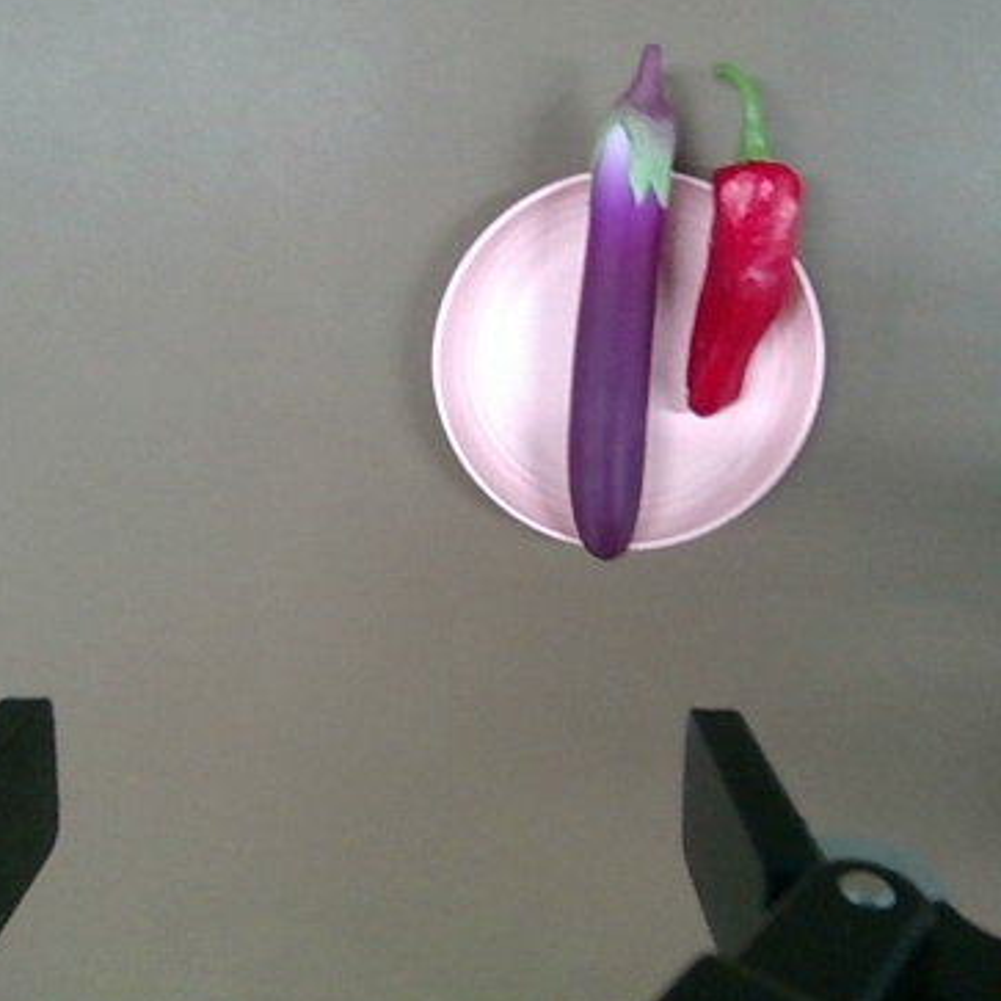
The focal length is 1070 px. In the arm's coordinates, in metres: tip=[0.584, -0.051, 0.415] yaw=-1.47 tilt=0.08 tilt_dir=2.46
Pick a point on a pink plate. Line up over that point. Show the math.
Pink plate: pixel (500, 354)
Spot straight below the gripper: (463, 371)
Error right in the image ≈ 0.019 m
Error up in the image ≈ 0.008 m
Image right, in the arm's axes = (cos(yaw), sin(yaw)) = (cos(-1.47), sin(-1.47)) = (0.101, -0.995)
Image up, in the arm's axes = (-sin(yaw), cos(yaw)) = (0.995, 0.101)
Move = error right · image right + error up · image up = 0.019 · (0.101, -0.995) + 0.008 · (0.995, 0.101) = (0.010, -0.018) m
Goal = tip + move = (0.584, -0.051) + (0.010, -0.018) = (0.594, -0.069) m
Distance to move = √(0.010² + (-0.018)²) = 0.021 m
Lined up before the move (within 0.02 m)? 0.021 ≥ 0.02, so no
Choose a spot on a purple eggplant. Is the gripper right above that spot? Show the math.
Purple eggplant: pixel (635, 147)
Spot straight below the gripper: (463, 371)
Error right in the image ≈ 0.082 m
Error up in the image ≈ 0.111 m
Image right, in the arm's axes = (cos(yaw), sin(yaw)) = (cos(-1.47), sin(-1.47)) = (0.101, -0.995)
Image up, in the arm's axes = (-sin(yaw), cos(yaw)) = (0.995, 0.101)
Move = error right · image right + error up · image up = 0.082 · (0.101, -0.995) + 0.111 · (0.995, 0.101) = (0.119, -0.070) m
Goal = tip + move = (0.584, -0.051) + (0.119, -0.070) = (0.703, -0.121) m
Distance to move = √(0.119² + (-0.070)²) = 0.138 m
Lined up (within 0.02 m)? 0.138 ≥ 0.02, so no
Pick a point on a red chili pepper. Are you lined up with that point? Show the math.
Red chili pepper: pixel (756, 194)
Spot straight below the gripper: (463, 371)
Error right in the image ≈ 0.139 m
Error up in the image ≈ 0.089 m
Image right, in the arm's axes = (cos(yaw), sin(yaw)) = (cos(-1.47), sin(-1.47)) = (0.101, -0.995)
Image up, in the arm's axes = (-sin(yaw), cos(yaw)) = (0.995, 0.101)
Move = error right · image right + error up · image up = 0.139 · (0.101, -0.995) + 0.089 · (0.995, 0.101) = (0.103, -0.129) m
Goal = tip + move = (0.584, -0.051) + (0.103, -0.129) = (0.687, -0.180) m
Distance to move = √(0.103² + (-0.129)²) = 0.165 m
Lined up (within 0.02 m)? 0.165 ≥ 0.02, so no
